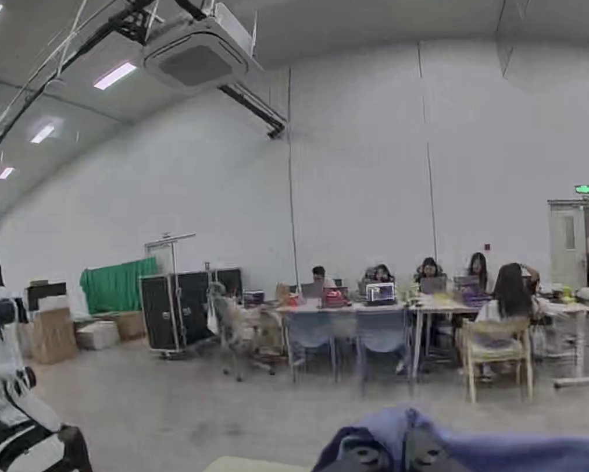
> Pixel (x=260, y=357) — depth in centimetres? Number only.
421
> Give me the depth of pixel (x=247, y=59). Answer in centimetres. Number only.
324
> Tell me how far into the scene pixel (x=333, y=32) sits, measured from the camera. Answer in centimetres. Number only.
574
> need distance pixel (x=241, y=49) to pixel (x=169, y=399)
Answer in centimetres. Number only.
366
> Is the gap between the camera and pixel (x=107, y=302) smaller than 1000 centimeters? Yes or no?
yes
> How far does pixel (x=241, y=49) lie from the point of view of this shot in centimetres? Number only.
306
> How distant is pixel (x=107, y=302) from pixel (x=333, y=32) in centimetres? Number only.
822
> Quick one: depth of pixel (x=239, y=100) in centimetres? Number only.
514
